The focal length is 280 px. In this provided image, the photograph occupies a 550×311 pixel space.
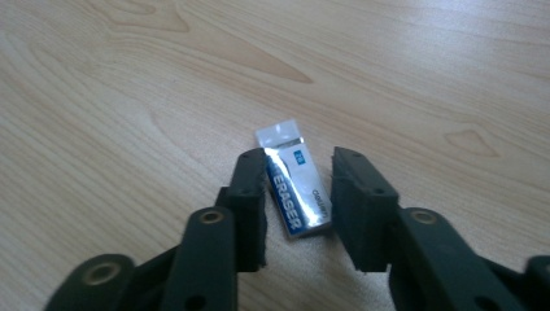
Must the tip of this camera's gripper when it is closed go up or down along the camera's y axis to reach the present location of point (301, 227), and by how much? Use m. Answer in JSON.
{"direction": "down", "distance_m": 0.019}

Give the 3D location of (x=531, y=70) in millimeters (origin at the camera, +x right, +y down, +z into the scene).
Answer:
(123, -40, 134)

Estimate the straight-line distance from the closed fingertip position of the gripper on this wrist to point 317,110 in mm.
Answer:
32

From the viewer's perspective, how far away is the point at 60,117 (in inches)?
5.09

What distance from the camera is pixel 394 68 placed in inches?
5.37

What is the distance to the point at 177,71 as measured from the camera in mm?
138

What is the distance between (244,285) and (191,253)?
2.01 inches

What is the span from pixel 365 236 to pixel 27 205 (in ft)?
0.426

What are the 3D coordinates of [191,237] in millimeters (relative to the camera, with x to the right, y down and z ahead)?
(-18, 18, 61)

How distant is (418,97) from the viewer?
129 mm

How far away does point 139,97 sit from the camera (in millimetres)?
133

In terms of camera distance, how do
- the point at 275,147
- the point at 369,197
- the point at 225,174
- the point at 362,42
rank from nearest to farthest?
the point at 369,197
the point at 275,147
the point at 225,174
the point at 362,42

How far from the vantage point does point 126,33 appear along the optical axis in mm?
149

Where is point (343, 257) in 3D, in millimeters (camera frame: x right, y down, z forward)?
(25, 38, 103)

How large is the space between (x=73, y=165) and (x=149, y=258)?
5.5 cm

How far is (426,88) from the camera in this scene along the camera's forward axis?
0.431 ft

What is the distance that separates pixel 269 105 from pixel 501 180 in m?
0.101

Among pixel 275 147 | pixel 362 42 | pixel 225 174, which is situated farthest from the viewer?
pixel 362 42

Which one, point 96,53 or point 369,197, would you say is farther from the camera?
point 96,53

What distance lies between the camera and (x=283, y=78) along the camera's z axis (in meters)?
0.135

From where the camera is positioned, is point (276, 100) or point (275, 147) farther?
point (276, 100)

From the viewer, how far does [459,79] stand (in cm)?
13.3

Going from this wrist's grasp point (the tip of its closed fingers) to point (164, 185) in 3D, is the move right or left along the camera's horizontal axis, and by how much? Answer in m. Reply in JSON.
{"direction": "left", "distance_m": 0.054}

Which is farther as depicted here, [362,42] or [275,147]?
[362,42]

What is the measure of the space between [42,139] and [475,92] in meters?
0.198

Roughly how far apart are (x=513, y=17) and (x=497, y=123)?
69 millimetres

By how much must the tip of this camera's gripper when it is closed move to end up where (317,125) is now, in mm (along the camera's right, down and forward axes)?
(10, -20, 13)
